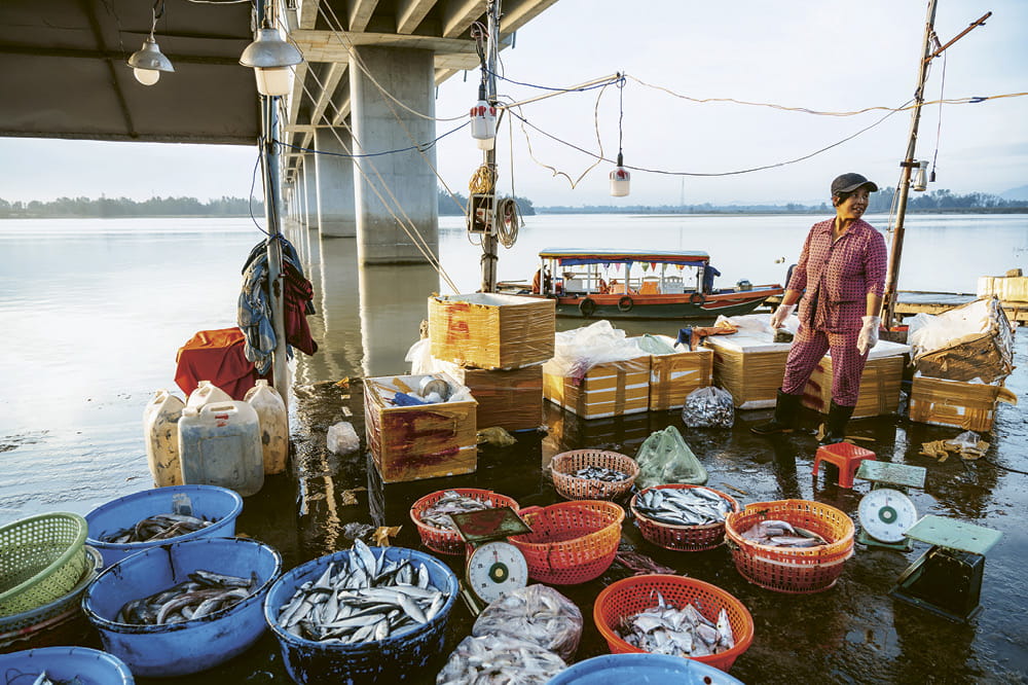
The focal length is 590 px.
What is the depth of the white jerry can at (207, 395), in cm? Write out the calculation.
Edge pixels: (186, 407), (230, 396)
Actual span ≈ 34.5 cm
Span in pixels = √((230 - 186)² + (407 - 396)²) = 45 px
Depth = focal length × actual span / span in pixels = 590 × 34.5 / 45 = 452.3 cm
